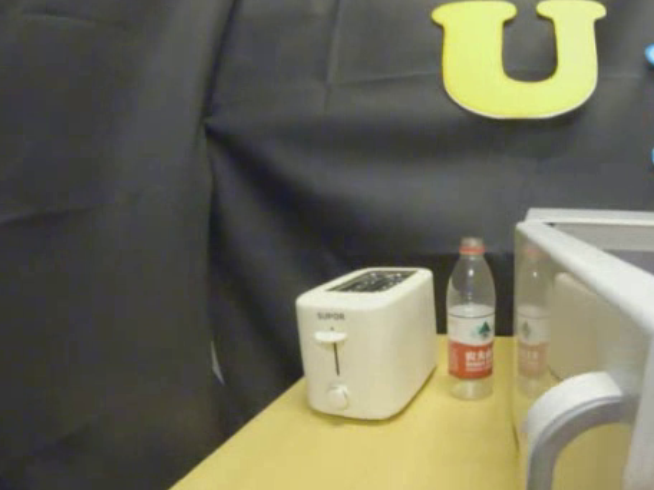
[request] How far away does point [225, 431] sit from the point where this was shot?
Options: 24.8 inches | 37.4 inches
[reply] 37.4 inches
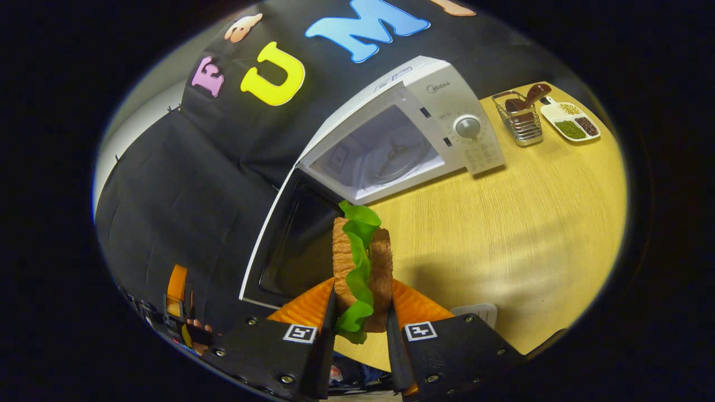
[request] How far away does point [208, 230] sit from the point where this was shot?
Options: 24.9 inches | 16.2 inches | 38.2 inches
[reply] 38.2 inches
